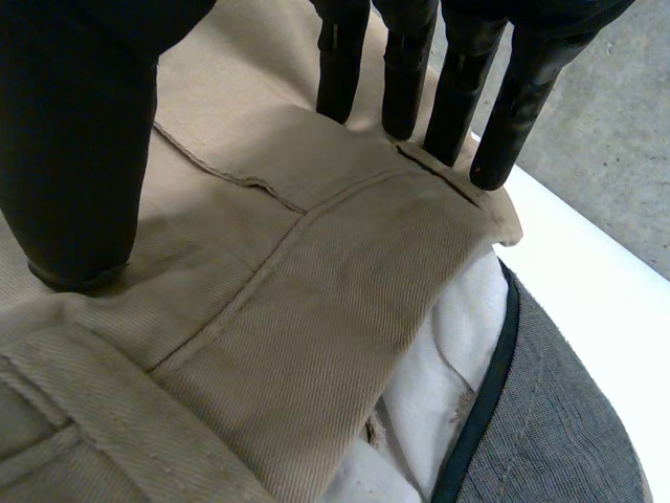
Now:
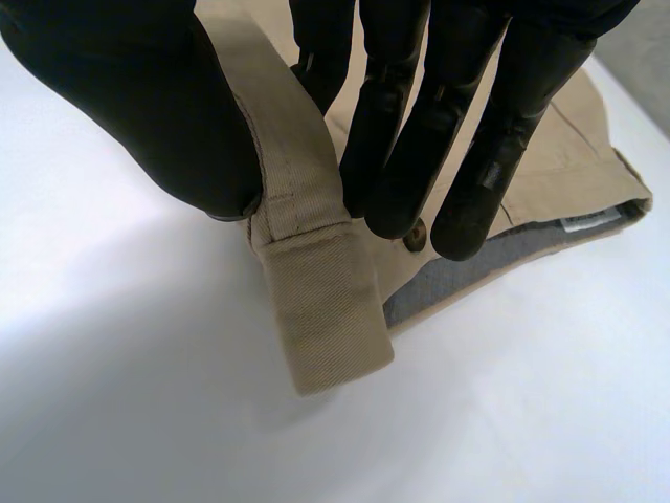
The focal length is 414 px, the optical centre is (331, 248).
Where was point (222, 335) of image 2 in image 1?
out of view
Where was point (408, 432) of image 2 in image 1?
out of view
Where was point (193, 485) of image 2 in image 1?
out of view
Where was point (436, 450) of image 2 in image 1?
out of view
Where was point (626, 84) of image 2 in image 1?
[589, 214]
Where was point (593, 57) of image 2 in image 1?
[543, 186]
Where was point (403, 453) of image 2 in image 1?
out of view
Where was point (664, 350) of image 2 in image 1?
out of view
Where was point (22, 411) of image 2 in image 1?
out of view
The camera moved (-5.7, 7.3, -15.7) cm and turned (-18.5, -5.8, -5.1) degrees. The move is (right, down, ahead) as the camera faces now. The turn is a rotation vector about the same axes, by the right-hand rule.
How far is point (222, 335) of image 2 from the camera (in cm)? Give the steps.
Same point in image 1: out of view, so can't triangulate
Estimated depth ≈ 16.3 cm
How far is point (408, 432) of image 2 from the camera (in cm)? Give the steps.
Same point in image 1: out of view, so can't triangulate
Estimated depth ≈ 17.4 cm
